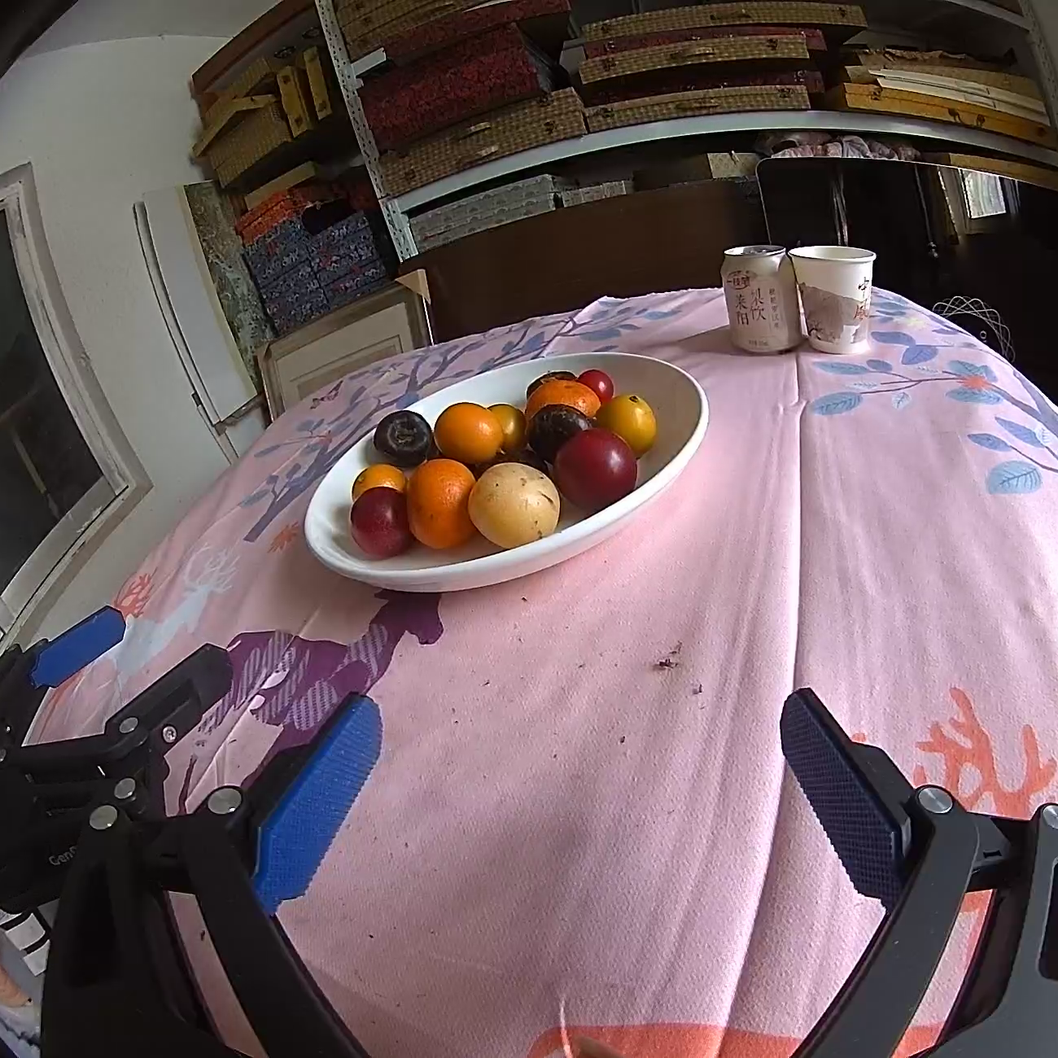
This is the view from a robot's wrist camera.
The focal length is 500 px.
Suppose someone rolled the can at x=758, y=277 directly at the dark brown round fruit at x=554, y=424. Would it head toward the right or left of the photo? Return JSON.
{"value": "left"}
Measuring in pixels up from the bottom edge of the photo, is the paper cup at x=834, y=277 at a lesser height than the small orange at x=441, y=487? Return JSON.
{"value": "no"}
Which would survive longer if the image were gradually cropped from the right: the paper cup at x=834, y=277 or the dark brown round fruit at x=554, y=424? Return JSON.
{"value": "the dark brown round fruit"}
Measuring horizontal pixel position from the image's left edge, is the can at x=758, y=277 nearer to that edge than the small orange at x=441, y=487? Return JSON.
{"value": "no"}
